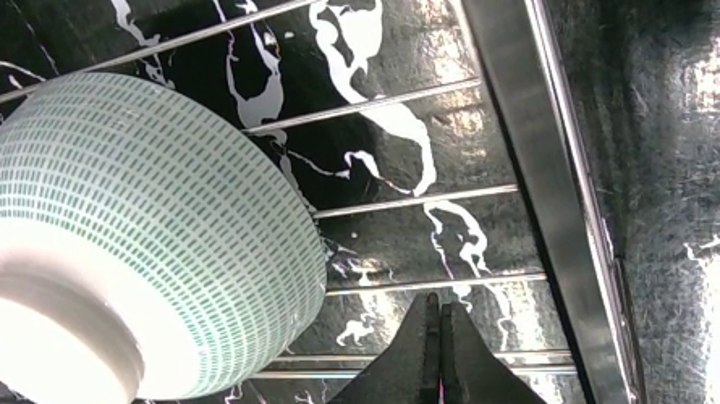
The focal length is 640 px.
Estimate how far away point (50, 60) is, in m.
0.22
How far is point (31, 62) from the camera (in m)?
0.22
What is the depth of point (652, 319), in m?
0.21
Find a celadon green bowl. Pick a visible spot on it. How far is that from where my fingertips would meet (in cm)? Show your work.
Where the fingertips would meet: at (440, 312), depth ≈ 14.9 cm
Celadon green bowl: at (135, 239), depth ≈ 16.0 cm
Ahead = object depth − fingertip depth = 16.0 − 14.9 = 1.1 cm
Right of the fingertips ≈ -7.8 cm
Down from the fingertips ≈ -1.7 cm
Total distance = √(ahead² + right² + down²) = √(1.1² + (-7.8)² + (-1.7)²) = 8.1 cm
